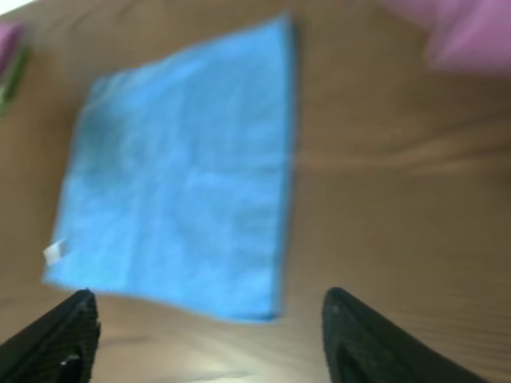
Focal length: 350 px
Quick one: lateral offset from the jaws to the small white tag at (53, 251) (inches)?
About 7.9 in left, I think.
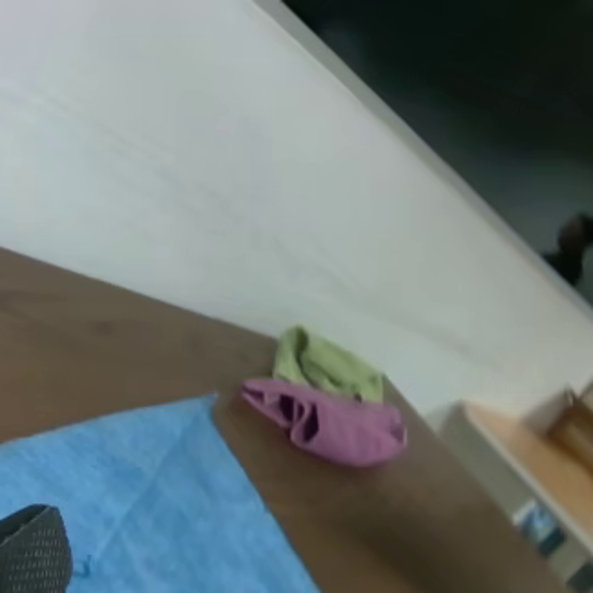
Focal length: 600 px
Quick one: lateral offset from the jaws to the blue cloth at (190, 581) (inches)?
About 4.0 in left, I think.
